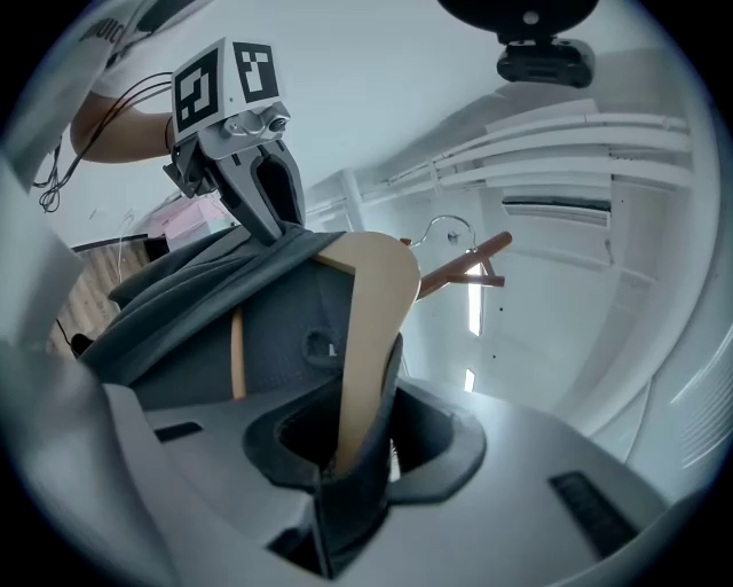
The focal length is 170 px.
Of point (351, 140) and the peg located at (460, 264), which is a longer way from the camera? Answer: Point (351, 140) is deeper.
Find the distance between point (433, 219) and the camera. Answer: 214 centimeters from the camera.
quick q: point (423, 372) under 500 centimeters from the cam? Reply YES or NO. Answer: YES
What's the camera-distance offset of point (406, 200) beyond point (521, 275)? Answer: The gap is 78 centimeters.
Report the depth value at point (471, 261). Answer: Somewhere near 26 centimeters.
